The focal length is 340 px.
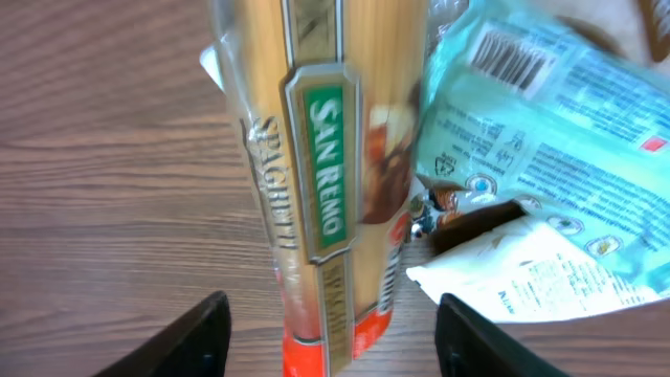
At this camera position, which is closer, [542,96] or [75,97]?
[542,96]

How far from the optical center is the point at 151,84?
0.213 m

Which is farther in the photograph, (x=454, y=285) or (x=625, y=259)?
(x=454, y=285)

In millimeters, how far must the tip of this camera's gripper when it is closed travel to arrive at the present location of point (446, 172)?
81

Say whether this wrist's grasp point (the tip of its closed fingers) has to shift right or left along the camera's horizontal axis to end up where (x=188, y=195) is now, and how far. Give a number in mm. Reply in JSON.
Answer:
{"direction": "left", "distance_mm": 100}

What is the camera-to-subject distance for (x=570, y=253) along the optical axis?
0.530 feet

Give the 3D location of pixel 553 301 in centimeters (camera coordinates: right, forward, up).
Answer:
(11.5, 17.5, -5.9)

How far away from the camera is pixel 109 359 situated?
33.6 centimetres

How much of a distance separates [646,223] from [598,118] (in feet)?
0.155

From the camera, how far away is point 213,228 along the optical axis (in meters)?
0.245

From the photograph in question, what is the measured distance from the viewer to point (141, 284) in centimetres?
28.3

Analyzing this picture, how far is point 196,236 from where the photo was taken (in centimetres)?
25.1

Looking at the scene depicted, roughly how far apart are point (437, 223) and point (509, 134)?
81 mm

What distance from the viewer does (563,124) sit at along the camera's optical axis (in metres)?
0.119

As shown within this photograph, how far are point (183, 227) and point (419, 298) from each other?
17.6cm

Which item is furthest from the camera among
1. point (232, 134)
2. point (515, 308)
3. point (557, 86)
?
point (232, 134)

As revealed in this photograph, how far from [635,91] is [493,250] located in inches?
3.55

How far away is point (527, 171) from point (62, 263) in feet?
1.185

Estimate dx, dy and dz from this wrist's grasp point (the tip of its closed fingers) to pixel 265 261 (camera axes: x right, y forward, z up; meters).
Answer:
(-0.048, 0.151, -0.019)

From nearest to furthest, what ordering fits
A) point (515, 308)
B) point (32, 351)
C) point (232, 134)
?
1. point (515, 308)
2. point (232, 134)
3. point (32, 351)

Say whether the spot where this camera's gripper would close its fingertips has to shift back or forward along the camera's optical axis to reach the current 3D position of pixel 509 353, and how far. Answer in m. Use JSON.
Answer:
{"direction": "back", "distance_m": 0.033}

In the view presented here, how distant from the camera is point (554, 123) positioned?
4.73 inches

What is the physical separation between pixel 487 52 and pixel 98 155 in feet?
0.838

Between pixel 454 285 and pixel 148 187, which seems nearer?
pixel 454 285

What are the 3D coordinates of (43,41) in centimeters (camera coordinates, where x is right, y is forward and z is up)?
(-18.7, 21.8, 9.4)

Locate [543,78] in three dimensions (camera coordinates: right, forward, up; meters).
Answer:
(0.073, 0.116, 0.038)

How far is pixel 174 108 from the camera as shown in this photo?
8.48 inches
